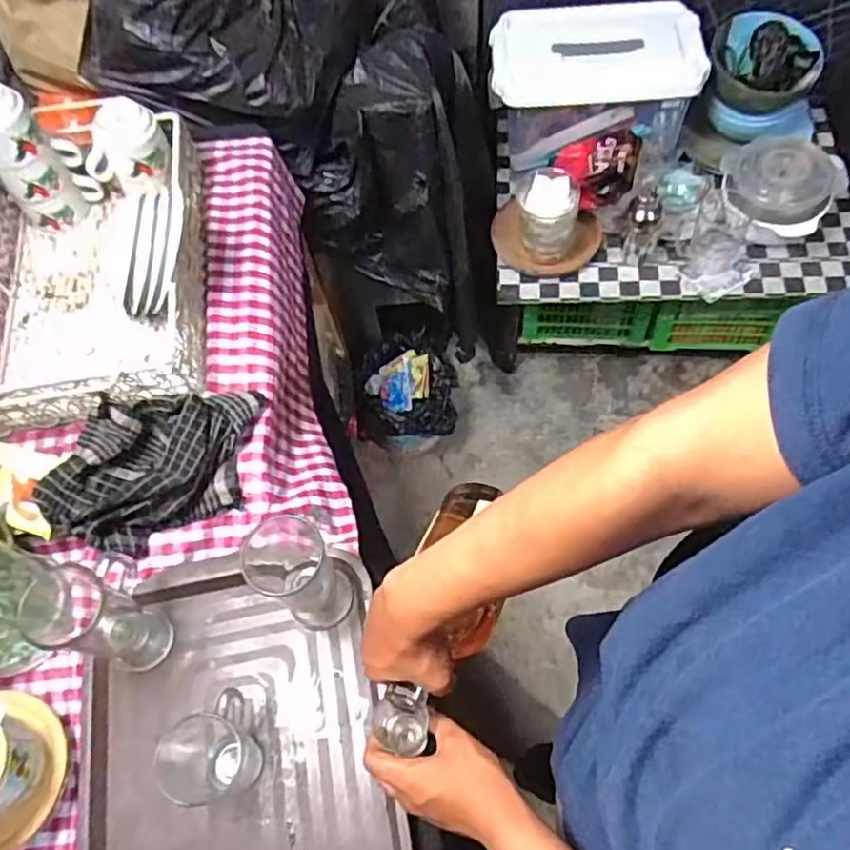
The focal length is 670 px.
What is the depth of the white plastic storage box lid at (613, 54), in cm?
128.8
